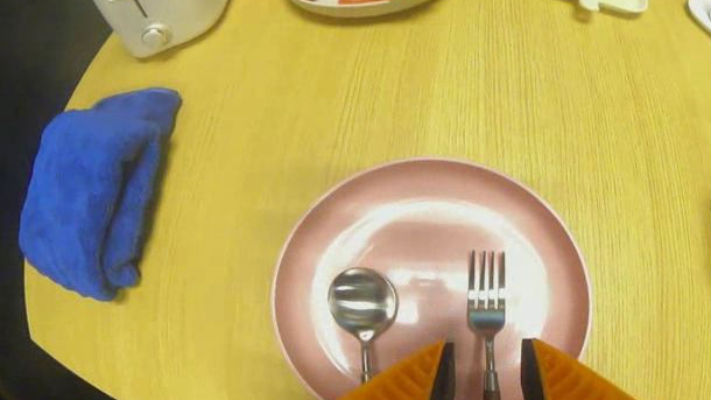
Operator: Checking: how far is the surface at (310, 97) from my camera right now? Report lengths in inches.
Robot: 11.2 inches
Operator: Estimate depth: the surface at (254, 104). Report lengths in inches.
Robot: 11.3 inches
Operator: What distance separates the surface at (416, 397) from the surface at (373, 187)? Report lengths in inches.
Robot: 6.1 inches
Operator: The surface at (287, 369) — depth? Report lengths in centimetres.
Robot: 23.7 centimetres
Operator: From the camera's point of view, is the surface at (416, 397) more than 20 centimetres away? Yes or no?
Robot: no
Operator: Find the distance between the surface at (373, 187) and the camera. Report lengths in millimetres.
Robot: 235 millimetres
